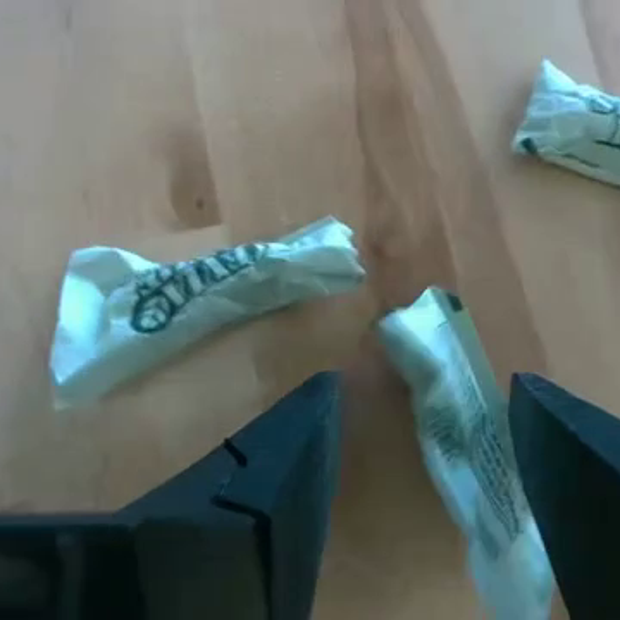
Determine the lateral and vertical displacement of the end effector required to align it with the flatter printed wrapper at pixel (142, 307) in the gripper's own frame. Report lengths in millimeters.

Left 51 mm, up 22 mm

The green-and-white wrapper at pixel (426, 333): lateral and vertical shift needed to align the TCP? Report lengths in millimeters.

Left 2 mm, up 15 mm

